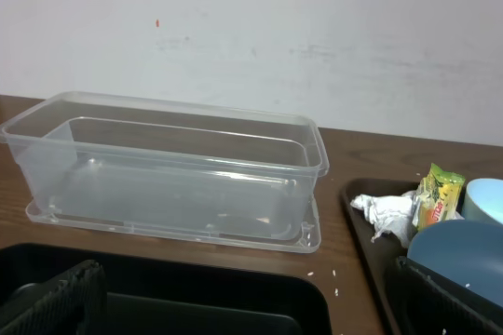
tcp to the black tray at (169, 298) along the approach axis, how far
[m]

around 0.114 meters

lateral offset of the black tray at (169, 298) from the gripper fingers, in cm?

6.3 centimeters left

